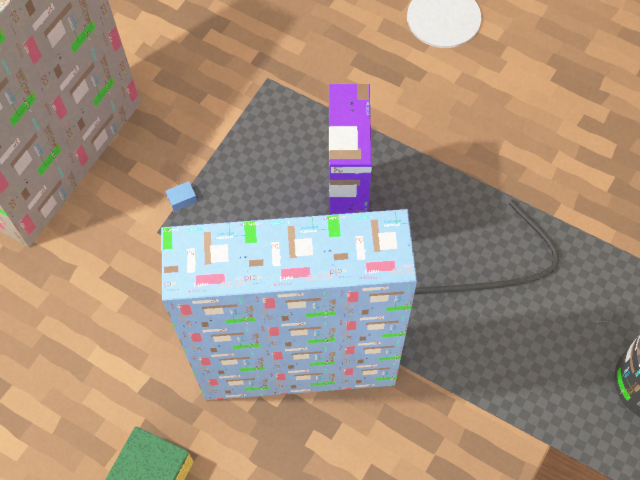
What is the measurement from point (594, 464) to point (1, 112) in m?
0.630

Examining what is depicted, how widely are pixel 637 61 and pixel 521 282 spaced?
1.033 ft

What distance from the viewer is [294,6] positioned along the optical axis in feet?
3.742

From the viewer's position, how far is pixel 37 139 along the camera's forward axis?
0.928 m

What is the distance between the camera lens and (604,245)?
3.301 ft

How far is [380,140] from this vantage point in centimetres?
106.2

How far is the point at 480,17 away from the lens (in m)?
1.126

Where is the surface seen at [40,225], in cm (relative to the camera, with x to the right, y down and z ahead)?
(-29.1, -1.5, 101.1)

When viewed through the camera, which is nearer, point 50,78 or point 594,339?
point 50,78

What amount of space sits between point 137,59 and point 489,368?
52.6 cm

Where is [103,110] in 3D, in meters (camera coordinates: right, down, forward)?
(-0.227, -0.136, 1.016)

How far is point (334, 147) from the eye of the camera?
0.849 m

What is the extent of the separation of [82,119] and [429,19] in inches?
16.36

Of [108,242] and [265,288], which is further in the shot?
[108,242]

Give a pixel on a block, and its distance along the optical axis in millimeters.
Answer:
[181, 196], 1019 millimeters

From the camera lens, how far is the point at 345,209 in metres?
0.920

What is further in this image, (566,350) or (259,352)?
(566,350)

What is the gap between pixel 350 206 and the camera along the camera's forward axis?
35.99 inches
